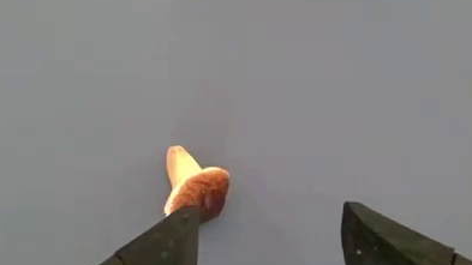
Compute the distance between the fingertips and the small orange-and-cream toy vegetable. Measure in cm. 4.1 centimetres
